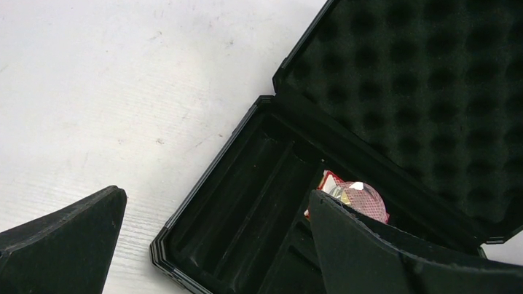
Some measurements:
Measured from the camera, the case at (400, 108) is 34 cm away.
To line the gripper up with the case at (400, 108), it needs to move 19 cm right.
